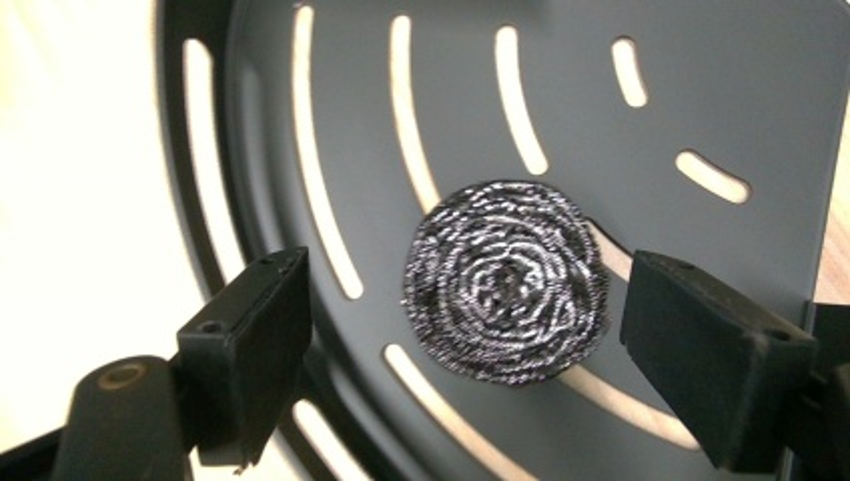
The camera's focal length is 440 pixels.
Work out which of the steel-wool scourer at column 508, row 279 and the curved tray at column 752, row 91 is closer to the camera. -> steel-wool scourer
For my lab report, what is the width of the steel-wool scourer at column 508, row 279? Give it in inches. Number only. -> 2.2
